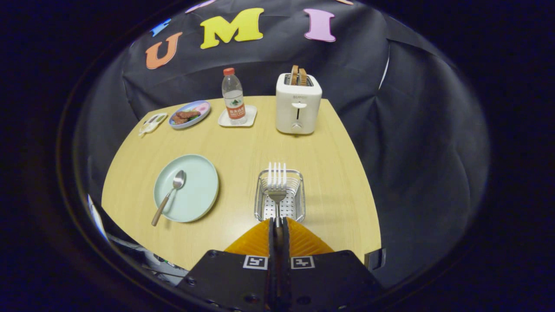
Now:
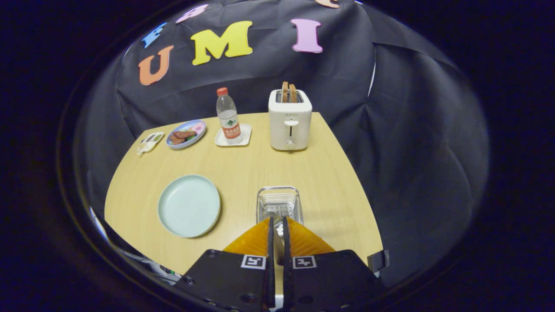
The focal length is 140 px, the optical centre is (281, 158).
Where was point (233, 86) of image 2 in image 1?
[240, 70]
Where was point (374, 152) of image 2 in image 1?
[380, 145]
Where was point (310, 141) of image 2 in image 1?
[317, 126]
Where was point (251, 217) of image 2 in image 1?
[249, 201]
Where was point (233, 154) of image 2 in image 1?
[236, 134]
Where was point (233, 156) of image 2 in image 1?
[236, 137]
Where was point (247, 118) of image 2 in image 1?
[253, 100]
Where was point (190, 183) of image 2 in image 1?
[189, 164]
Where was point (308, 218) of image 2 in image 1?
[310, 205]
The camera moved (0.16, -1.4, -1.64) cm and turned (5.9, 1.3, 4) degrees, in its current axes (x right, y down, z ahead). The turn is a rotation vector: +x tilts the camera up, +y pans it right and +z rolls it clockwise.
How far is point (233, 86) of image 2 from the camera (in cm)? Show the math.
Match in image 1: (240, 70)
Lens distortion: too large to triangulate
Estimated depth ≈ 64.1 cm
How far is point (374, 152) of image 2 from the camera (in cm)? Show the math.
Match in image 1: (380, 145)
Lens distortion: too large to triangulate
Estimated depth ≈ 71.2 cm
